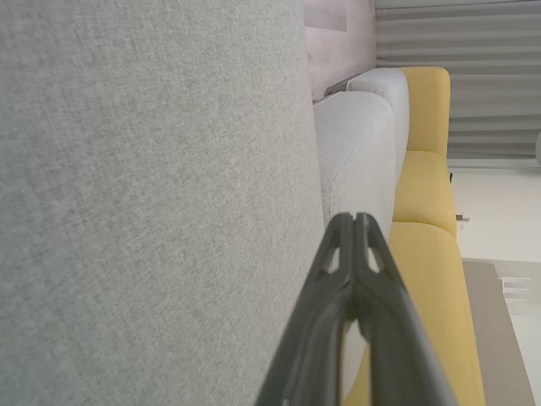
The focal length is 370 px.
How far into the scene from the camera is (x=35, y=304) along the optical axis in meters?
0.12

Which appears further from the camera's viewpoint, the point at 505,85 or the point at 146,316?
the point at 505,85

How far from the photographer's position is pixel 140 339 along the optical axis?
0.512 feet

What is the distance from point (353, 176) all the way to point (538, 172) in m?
3.06

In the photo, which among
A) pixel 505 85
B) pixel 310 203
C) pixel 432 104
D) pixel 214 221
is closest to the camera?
pixel 214 221

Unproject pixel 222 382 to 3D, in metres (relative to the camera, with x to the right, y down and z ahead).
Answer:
(-0.025, 0.096, 0.209)

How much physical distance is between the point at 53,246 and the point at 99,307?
0.03m

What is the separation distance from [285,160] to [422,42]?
3.49m

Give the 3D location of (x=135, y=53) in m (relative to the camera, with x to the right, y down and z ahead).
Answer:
(-0.049, -0.055, 0.147)

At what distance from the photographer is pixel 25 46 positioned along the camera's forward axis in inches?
4.46

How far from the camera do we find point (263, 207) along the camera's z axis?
247 mm

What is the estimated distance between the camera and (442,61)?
315.1 centimetres

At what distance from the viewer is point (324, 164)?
2.204 ft

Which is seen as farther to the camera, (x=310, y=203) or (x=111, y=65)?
(x=310, y=203)

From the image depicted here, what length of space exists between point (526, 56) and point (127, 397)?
3798mm

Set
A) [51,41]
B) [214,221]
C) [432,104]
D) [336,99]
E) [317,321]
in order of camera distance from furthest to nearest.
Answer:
1. [432,104]
2. [336,99]
3. [214,221]
4. [51,41]
5. [317,321]

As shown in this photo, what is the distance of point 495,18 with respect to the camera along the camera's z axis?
284.9cm

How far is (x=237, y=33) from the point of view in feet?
0.70

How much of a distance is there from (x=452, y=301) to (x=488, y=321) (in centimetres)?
44.7

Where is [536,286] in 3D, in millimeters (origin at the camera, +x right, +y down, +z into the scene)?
(1414, 458, 1763)

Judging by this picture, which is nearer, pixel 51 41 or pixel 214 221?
pixel 51 41

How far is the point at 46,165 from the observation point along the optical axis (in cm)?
12.1

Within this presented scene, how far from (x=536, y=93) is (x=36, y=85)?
3.86 meters
